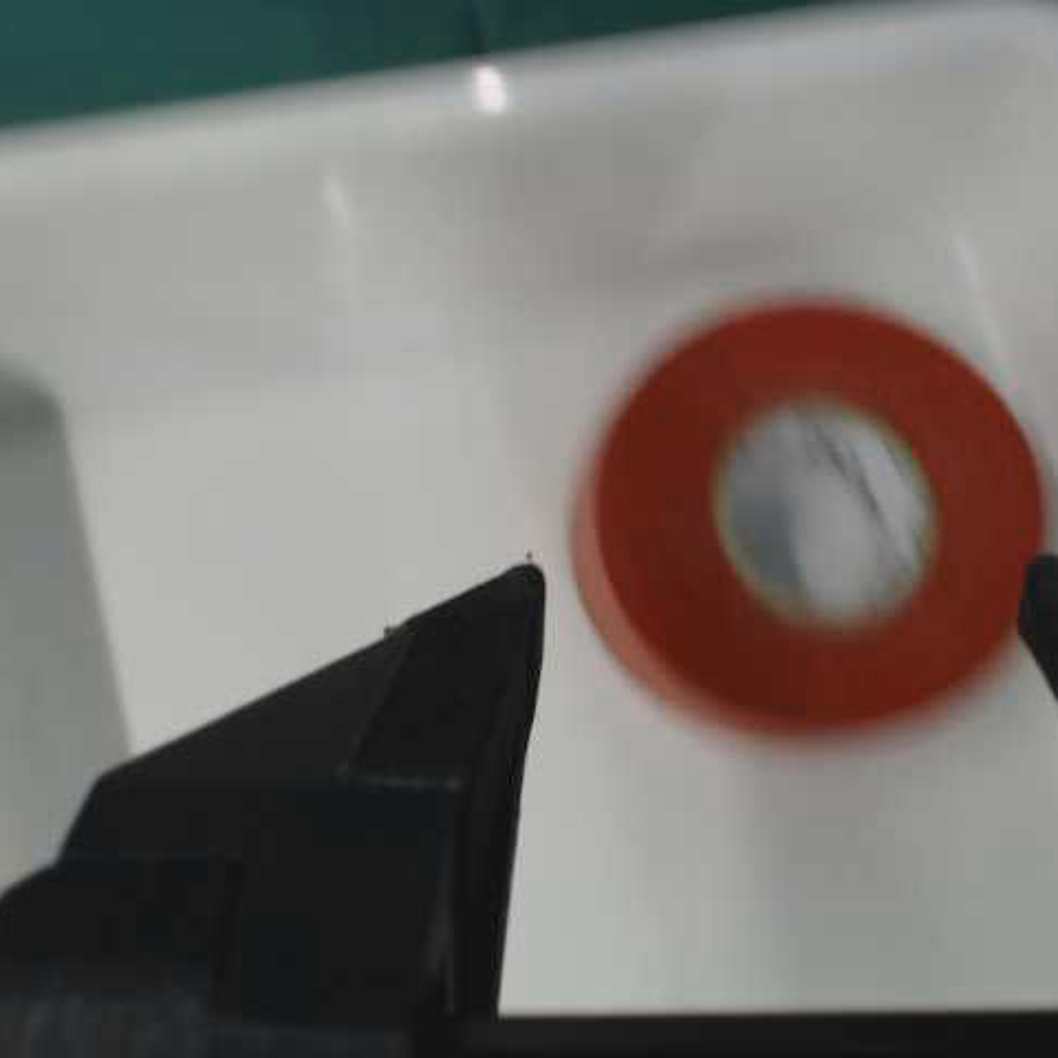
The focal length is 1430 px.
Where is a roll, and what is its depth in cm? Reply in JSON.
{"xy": [810, 541], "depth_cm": 22.8}
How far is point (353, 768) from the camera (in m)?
0.10
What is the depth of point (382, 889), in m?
0.08
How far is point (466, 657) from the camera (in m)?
0.12
